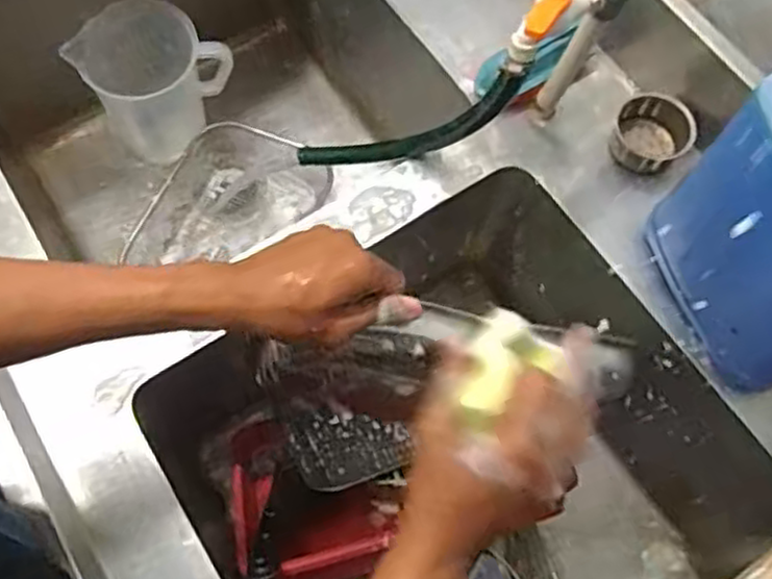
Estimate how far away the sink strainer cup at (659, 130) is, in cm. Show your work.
Edge pixels: (610, 136), (698, 136)
Actual span ~ 8.8 cm
Span in pixels = 698 - 610 = 88 px
Focal length ~ 750 px
Distance = focal length * actual span / span in pixels = 750 * 8.8 / 88 = 75.0 cm
